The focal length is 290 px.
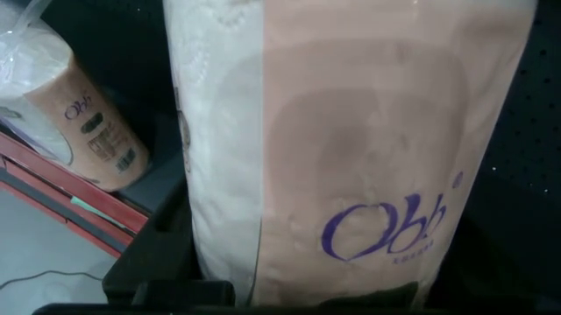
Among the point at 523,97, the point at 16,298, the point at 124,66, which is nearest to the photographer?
the point at 523,97

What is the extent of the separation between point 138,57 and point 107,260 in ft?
3.04

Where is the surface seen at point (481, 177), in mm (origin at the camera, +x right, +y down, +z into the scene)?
(304, 31, 429)

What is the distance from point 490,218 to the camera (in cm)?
40.9

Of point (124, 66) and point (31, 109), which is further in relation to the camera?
point (124, 66)

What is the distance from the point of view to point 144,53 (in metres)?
0.51

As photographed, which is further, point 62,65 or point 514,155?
point 514,155

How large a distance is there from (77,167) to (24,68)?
0.416ft

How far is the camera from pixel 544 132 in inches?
14.28

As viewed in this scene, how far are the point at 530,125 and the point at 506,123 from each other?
0.03m

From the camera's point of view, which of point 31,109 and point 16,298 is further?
point 16,298

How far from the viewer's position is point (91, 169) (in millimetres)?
326

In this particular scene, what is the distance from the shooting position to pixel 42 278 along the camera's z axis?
1081mm

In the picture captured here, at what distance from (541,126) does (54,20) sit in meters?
0.82

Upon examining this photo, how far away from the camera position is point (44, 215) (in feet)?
3.86

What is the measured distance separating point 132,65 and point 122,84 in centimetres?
4.5

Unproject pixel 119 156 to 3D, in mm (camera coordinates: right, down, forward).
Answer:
(-189, -1, 337)

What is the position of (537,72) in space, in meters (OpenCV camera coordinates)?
(0.293, -0.096, 0.324)

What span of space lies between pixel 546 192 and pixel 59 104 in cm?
59.5

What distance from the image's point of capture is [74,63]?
0.801ft

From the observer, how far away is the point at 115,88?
0.48 metres

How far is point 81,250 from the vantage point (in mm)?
1122

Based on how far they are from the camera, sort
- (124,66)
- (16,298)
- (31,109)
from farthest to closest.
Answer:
1. (16,298)
2. (124,66)
3. (31,109)
